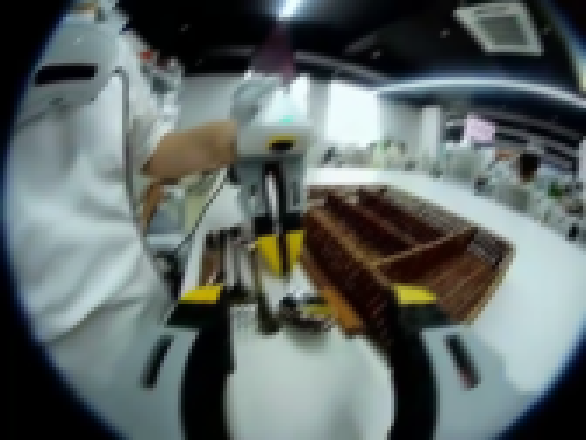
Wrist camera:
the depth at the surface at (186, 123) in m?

I'd say 3.57m.

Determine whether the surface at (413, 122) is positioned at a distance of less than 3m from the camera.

no

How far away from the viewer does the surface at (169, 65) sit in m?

Roughly 2.29m.

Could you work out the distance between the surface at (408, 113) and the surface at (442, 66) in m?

It's about 2.68m.

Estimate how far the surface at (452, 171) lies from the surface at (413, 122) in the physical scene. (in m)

They're about 4.64m apart.

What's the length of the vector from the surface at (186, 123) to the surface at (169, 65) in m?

Estimated: 1.51m.

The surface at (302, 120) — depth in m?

Looks like 0.16m.

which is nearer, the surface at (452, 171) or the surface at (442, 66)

Pretty sure it's the surface at (452, 171).

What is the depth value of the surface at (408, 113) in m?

Somewhere near 5.10m.

